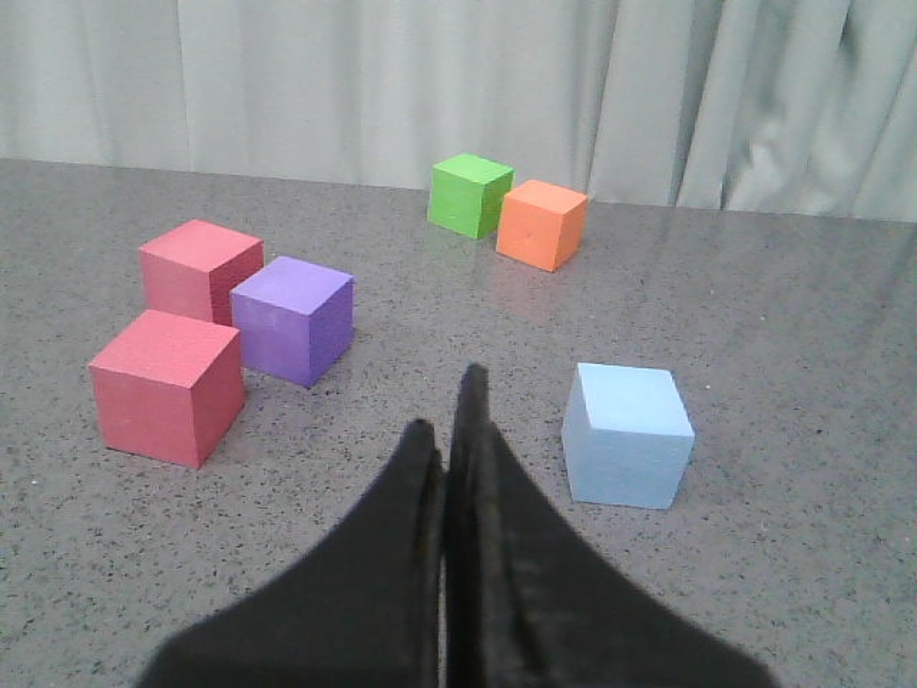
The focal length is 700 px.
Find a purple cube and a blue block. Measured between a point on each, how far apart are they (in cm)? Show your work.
Purple cube: at (294, 307), depth ≈ 45.2 cm
Blue block: at (628, 436), depth ≈ 38.9 cm
Offset across the image ≈ 21.2 cm
Depth offset = 45.2 − 38.9 = 6.3 cm
Total distance = √(offset across the image² + depth offset²) = √(21.2² + 6.3²) = 22.1 cm
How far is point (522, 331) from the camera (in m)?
0.564
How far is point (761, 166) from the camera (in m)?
0.810
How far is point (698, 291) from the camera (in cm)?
65.2
